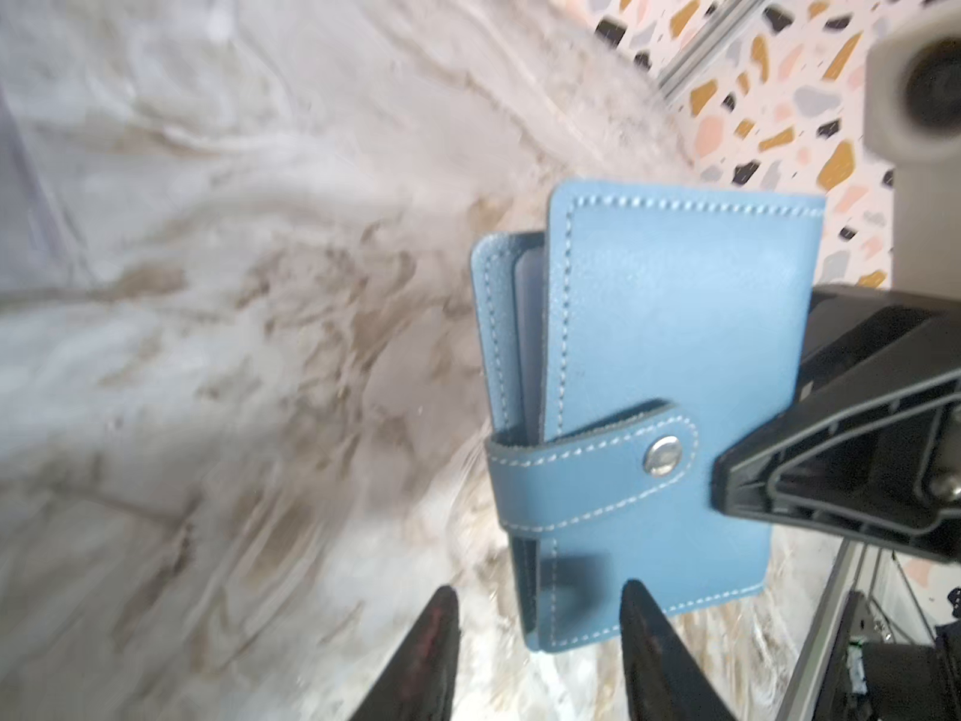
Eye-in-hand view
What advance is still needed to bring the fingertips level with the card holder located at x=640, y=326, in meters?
0.018m
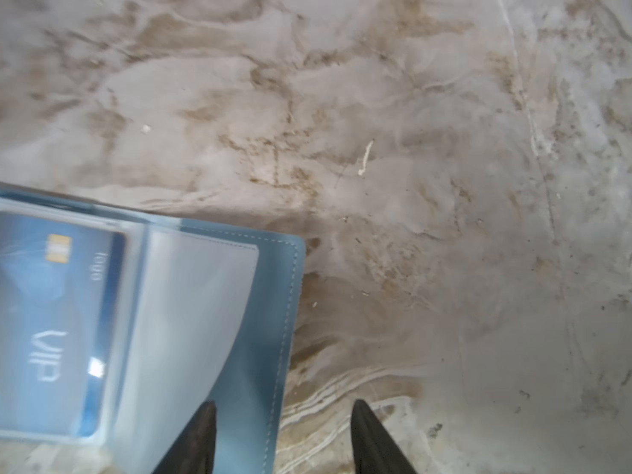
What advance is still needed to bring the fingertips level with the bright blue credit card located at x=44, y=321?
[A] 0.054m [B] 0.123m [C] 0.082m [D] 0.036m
[D] 0.036m
